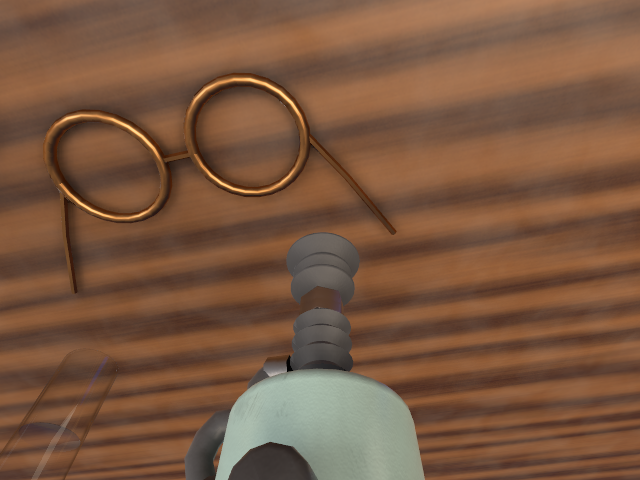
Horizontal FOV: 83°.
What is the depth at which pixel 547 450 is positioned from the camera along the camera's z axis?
49.9cm

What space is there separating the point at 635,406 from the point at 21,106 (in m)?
0.673

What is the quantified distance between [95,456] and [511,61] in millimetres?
631

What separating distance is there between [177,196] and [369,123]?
14.8 centimetres

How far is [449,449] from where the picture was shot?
49.2cm

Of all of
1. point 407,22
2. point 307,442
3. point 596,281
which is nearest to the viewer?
point 307,442

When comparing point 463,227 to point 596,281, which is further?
point 596,281

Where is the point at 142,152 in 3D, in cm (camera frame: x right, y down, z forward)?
(-12.1, -6.0, 24.9)

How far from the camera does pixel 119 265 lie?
11.97 inches

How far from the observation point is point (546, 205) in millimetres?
279

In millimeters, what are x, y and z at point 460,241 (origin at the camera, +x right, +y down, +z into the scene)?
(115, 1, 297)

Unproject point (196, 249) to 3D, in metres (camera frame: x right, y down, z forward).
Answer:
(-0.100, 0.008, 0.296)

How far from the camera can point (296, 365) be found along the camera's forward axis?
0.090 m

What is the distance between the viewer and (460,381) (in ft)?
1.330

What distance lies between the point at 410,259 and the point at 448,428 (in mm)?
285

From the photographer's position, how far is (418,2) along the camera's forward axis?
0.667 feet

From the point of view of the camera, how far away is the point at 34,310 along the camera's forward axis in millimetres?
331

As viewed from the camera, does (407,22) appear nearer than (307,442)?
No

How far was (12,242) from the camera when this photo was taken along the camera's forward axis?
28.9 cm

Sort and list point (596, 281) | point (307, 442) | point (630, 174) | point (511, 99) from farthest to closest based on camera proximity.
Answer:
point (596, 281)
point (630, 174)
point (511, 99)
point (307, 442)

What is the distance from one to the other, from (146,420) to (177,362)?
124 millimetres

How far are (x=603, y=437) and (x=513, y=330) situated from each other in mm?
281
